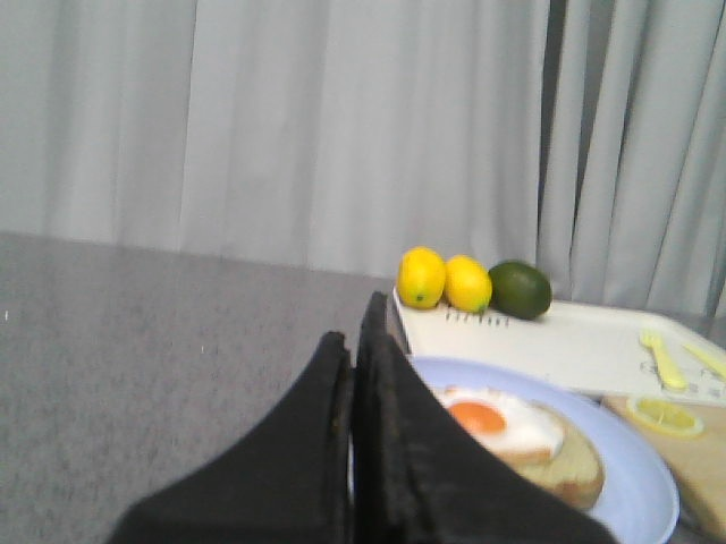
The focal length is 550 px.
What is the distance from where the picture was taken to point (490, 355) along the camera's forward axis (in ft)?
1.871

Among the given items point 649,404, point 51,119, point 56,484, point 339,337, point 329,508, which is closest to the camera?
point 329,508

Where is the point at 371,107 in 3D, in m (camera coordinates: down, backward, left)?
(-0.191, -0.761, -0.010)

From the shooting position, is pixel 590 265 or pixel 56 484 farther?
pixel 590 265

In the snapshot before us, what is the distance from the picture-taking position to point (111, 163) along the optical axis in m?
0.758

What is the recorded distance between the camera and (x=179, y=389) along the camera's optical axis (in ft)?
1.397

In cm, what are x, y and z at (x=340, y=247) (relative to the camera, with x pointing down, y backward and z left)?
(0.1, -80.8, 3.4)

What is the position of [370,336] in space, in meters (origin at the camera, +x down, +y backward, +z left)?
(0.019, -0.120, -0.001)

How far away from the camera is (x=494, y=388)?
1.499ft

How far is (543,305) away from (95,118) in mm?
627

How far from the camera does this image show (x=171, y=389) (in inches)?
16.71

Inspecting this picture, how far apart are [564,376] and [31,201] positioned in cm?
71.4

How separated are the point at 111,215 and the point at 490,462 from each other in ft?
2.621

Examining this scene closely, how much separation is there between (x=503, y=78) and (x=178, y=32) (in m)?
0.429

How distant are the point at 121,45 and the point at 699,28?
2.509 ft

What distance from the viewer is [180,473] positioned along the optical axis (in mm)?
332

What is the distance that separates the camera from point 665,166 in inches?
31.41

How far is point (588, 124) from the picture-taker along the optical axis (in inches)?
31.07

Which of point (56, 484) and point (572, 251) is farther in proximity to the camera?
point (572, 251)

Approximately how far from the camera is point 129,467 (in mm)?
330

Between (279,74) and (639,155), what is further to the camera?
(639,155)

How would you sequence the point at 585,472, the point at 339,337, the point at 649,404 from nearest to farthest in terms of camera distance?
the point at 339,337
the point at 585,472
the point at 649,404
